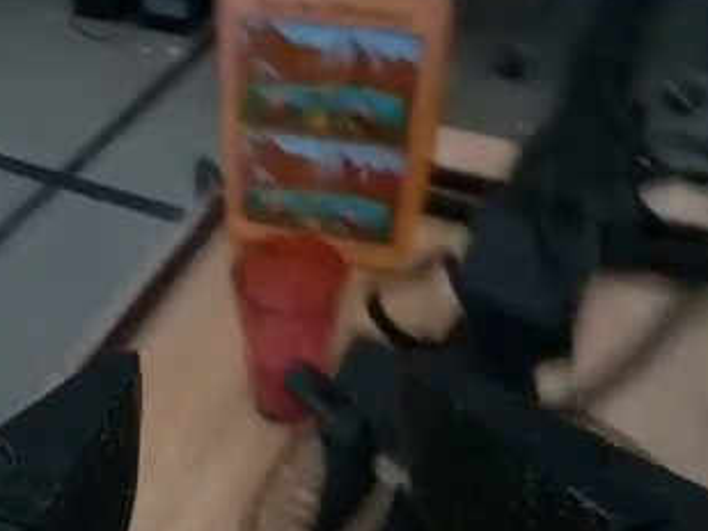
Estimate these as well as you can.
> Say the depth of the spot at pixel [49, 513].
Around 2.3 in.
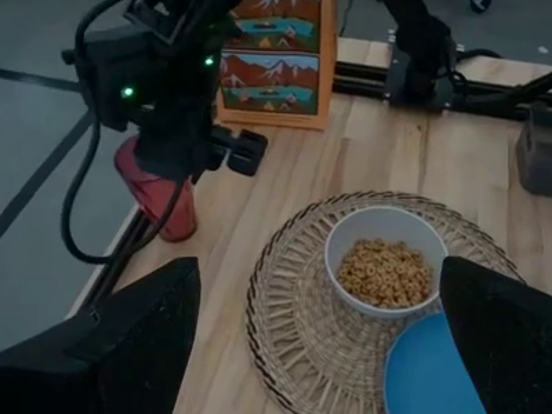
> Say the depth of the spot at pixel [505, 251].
Around 24.9 in.
